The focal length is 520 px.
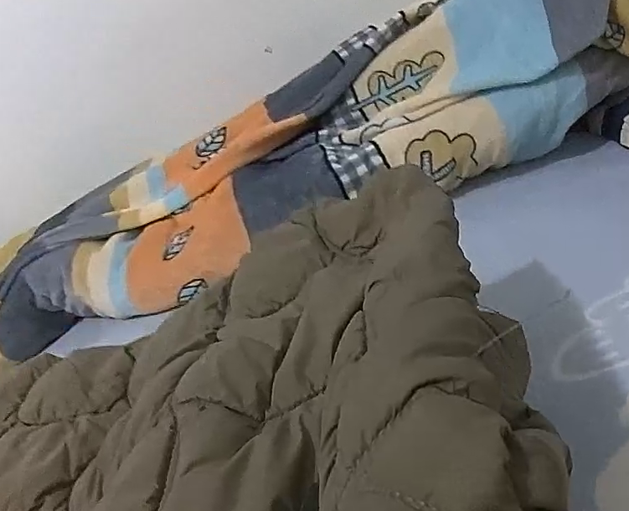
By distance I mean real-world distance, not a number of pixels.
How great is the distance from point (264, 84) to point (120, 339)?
605 millimetres

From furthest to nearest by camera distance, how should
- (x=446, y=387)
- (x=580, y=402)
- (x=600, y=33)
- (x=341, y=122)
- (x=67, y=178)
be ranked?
(x=67, y=178), (x=341, y=122), (x=600, y=33), (x=580, y=402), (x=446, y=387)

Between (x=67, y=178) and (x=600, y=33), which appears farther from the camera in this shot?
(x=67, y=178)

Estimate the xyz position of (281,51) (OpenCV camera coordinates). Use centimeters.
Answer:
(-7.4, -40.8, 97.2)

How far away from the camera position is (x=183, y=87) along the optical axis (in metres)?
0.998

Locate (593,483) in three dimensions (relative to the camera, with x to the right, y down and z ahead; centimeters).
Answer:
(15.7, 12.4, 23.9)

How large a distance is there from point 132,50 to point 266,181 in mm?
576

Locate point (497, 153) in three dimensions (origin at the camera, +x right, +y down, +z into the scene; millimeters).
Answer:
(200, -122, 553)

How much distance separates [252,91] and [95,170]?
1.251 feet

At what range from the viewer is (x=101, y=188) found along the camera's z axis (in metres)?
0.848

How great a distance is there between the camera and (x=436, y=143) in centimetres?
55.0

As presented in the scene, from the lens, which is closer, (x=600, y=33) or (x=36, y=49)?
(x=600, y=33)

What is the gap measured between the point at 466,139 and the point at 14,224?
41.60 inches

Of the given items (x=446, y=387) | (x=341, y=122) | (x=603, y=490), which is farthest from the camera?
(x=341, y=122)

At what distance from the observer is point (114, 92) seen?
3.253ft

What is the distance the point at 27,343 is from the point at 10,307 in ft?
0.200

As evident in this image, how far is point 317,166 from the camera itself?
0.589 meters

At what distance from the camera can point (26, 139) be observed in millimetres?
1021

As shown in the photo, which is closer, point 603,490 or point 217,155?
point 603,490

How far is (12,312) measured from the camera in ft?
2.169

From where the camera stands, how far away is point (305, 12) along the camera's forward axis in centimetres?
93.6

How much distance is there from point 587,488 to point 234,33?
3.178 feet

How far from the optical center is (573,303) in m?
0.371
